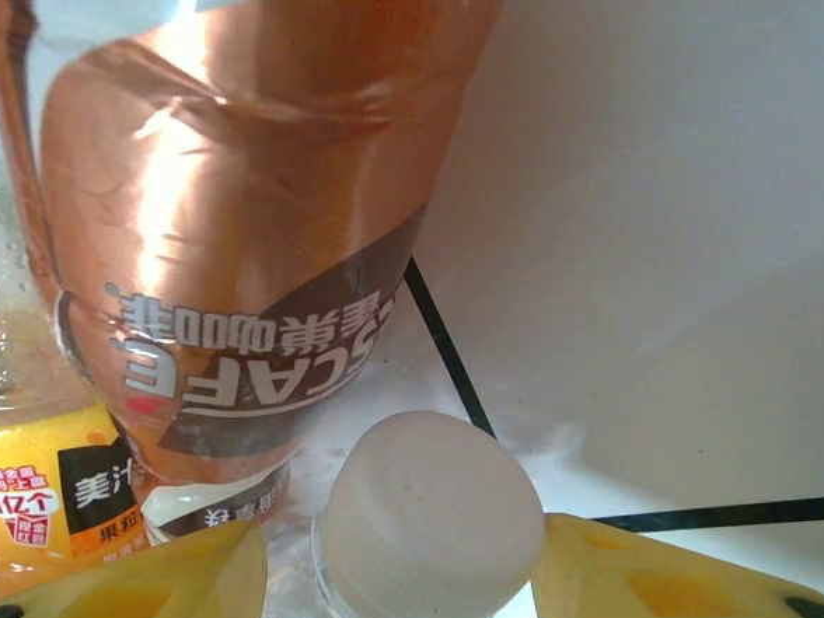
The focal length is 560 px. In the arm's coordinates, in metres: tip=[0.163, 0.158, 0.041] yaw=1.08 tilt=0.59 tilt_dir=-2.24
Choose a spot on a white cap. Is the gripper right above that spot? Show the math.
White cap: at (432, 524)
Spot straight below the gripper: (395, 546)
Error right in the image ≈ 0.008 m
Error up in the image ≈ 0.009 m
Image right, in the arm's axes = (cos(yaw), sin(yaw)) = (cos(1.08), sin(1.08)) = (0.471, 0.882)
Image up, in the arm's axes = (-sin(yaw), cos(yaw)) = (-0.882, 0.471)
Move = error right × image right + error up × image up = 0.008 × (0.471, 0.882) + 0.009 × (-0.882, 0.471) = (-0.004, 0.011) m
Target = tip + move = (0.163, 0.158) + (-0.004, 0.011) = (0.159, 0.169) m
Distance to move = √((-0.004)² + 0.011²) = 0.012 m
Lined up (within 0.02 m)? 0.012 < 0.02, so yes
